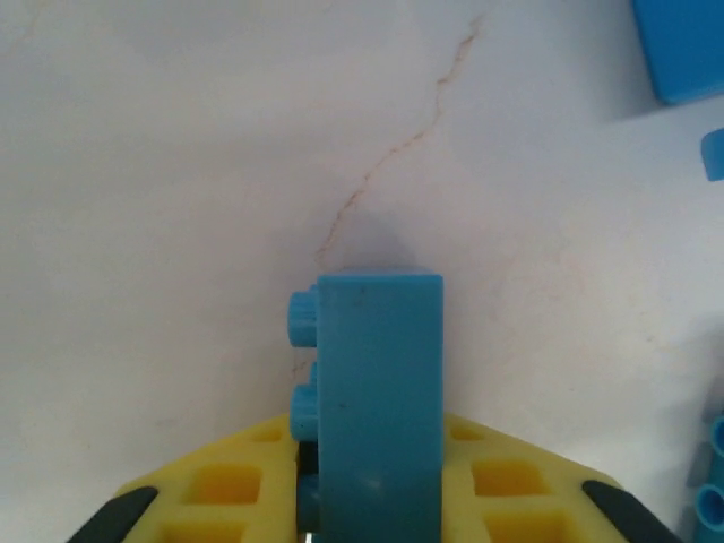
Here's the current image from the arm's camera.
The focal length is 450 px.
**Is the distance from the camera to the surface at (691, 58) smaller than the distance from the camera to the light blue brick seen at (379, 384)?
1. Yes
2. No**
2

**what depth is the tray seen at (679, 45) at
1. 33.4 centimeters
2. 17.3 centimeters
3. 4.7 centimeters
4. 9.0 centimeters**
4

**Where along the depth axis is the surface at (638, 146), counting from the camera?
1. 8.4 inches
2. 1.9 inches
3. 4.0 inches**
3

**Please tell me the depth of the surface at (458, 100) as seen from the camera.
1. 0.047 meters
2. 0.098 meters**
2

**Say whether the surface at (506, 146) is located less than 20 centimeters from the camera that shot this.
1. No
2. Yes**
2

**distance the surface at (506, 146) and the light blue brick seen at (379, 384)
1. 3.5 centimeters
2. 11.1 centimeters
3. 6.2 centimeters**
3

